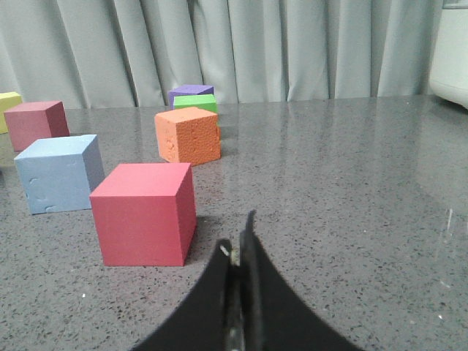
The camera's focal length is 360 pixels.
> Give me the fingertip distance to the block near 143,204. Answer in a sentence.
The separation between the fingertips and the block near 143,204 measures 14.9cm.
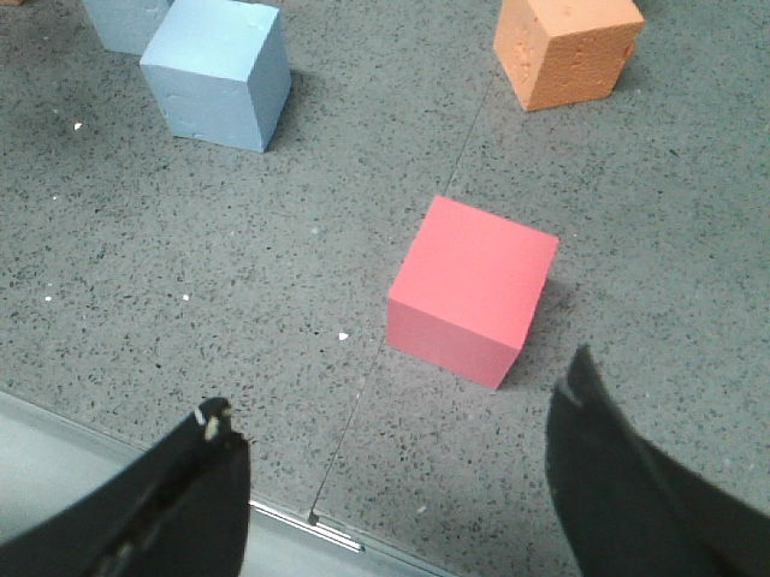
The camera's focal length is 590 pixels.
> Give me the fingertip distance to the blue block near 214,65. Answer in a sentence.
The separation between the fingertips and the blue block near 214,65 measures 26.9cm.
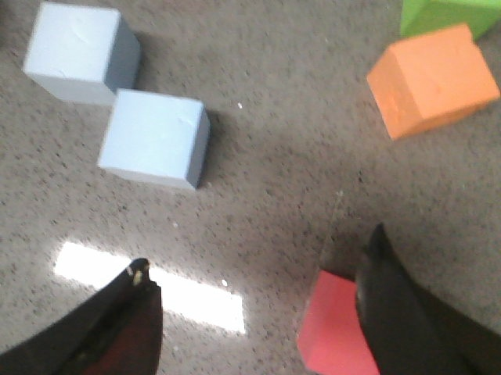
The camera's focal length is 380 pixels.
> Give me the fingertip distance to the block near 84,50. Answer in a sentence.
The separation between the fingertips and the block near 84,50 measures 23.9cm.
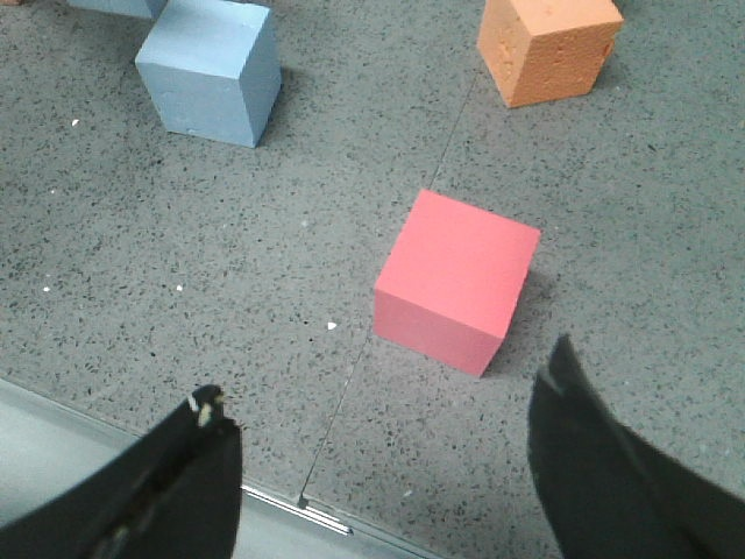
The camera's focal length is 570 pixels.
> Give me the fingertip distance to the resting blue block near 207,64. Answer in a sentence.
The separation between the fingertips and the resting blue block near 207,64 measures 26.8cm.
